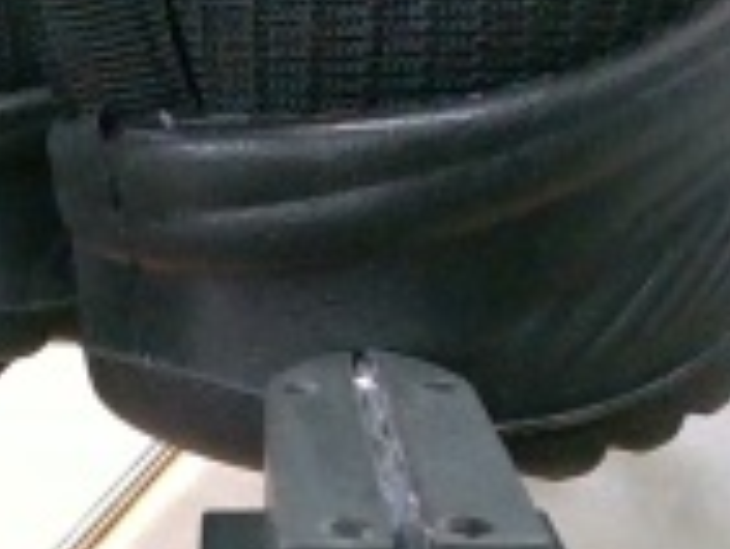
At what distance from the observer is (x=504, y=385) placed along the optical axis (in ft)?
0.45

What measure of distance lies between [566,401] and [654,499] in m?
0.27

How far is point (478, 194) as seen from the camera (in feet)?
0.42

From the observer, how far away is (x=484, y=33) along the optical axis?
0.13 m

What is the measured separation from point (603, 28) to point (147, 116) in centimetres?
5.4

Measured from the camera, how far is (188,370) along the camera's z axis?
0.15 metres

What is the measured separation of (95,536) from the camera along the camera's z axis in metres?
0.46

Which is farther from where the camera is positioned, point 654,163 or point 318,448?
point 654,163

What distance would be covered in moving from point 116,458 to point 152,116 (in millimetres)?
393

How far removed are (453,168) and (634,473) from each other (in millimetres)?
296

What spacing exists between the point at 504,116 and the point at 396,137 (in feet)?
0.04

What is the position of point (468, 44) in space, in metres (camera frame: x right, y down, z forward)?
(0.011, -0.025, 0.130)

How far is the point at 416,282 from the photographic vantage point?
13.3 cm

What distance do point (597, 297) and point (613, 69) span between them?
0.085ft

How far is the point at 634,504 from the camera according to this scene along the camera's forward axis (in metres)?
0.39

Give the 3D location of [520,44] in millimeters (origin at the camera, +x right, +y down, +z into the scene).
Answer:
(17, -25, 130)

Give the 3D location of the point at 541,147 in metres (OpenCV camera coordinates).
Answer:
(0.019, -0.013, 0.126)

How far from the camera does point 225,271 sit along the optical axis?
0.14m

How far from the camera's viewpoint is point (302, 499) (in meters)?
0.08
